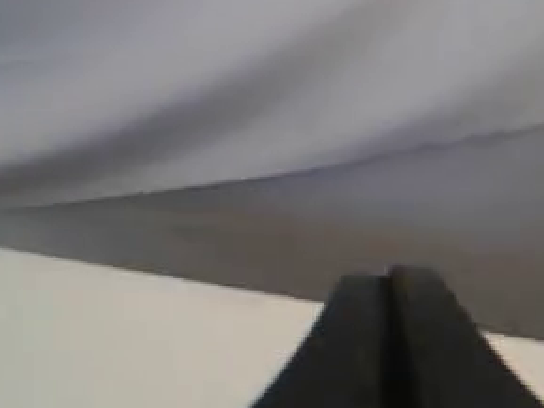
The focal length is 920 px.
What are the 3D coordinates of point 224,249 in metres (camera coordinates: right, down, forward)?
(-0.061, 0.058, 1.240)

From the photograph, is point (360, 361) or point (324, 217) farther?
point (324, 217)

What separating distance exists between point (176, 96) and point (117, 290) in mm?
448

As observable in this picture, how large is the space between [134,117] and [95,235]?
180 mm

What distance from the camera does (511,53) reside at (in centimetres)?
106.6

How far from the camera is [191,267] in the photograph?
4.137 ft

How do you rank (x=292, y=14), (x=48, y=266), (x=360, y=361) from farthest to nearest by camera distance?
(x=292, y=14), (x=48, y=266), (x=360, y=361)

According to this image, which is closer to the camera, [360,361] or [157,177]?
[360,361]

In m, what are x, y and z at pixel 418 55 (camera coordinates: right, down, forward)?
(0.174, -0.177, 1.083)

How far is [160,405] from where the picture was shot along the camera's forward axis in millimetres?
632

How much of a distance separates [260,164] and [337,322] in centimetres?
107.8

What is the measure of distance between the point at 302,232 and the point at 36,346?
1.886 feet

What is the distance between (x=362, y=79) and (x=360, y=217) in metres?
0.186

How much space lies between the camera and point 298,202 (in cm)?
119.2

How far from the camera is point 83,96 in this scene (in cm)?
117.0

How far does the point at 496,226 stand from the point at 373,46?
285mm

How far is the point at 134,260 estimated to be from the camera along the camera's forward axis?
1.267 meters

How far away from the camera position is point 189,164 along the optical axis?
3.910 feet

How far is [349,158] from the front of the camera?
1.155 metres

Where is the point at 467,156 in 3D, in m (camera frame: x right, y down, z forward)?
(0.242, -0.057, 1.131)

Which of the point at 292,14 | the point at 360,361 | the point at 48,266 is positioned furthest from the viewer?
the point at 292,14

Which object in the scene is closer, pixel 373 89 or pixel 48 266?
pixel 48 266

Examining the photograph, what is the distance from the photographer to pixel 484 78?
1084mm
